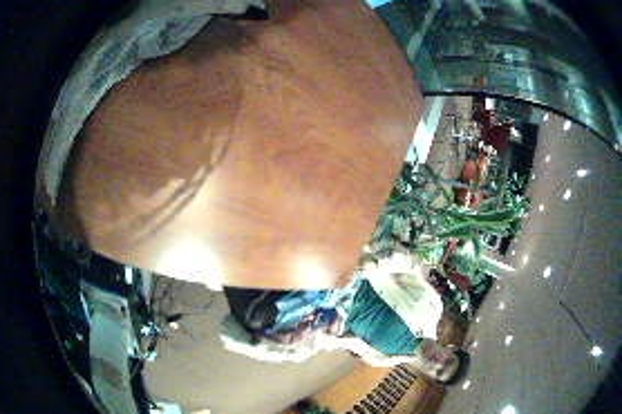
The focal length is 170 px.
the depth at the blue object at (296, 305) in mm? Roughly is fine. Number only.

539

